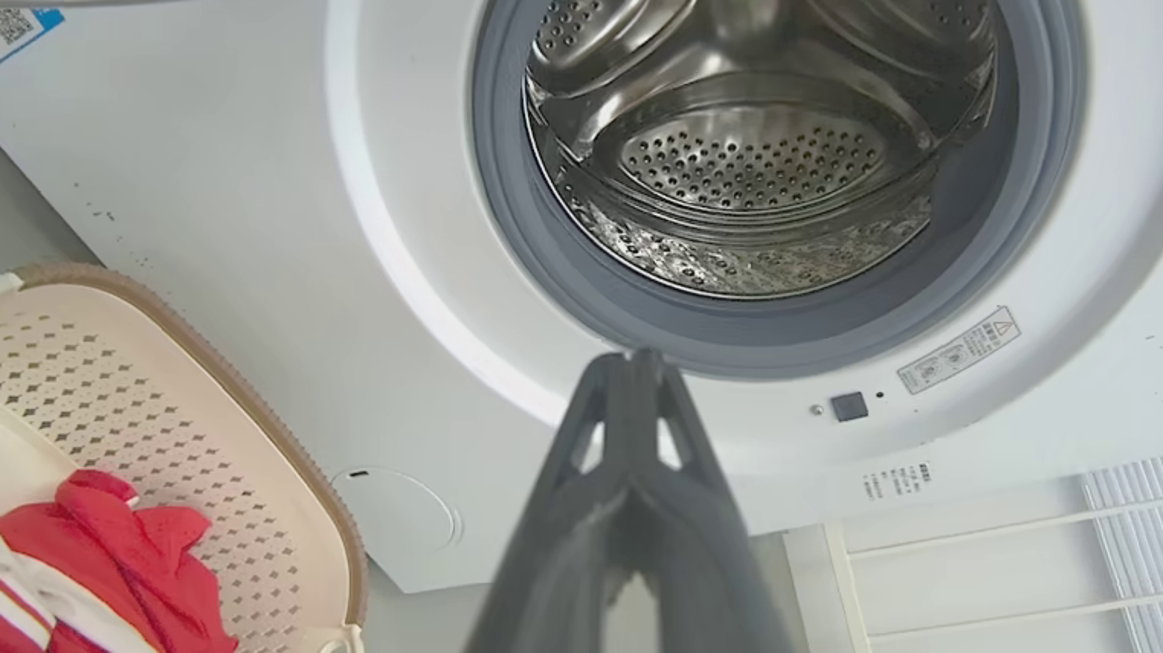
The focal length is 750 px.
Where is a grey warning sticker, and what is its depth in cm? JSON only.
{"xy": [992, 333], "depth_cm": 49.3}
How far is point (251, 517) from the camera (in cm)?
51.9
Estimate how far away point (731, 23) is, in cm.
76.4
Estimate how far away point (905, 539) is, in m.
1.920
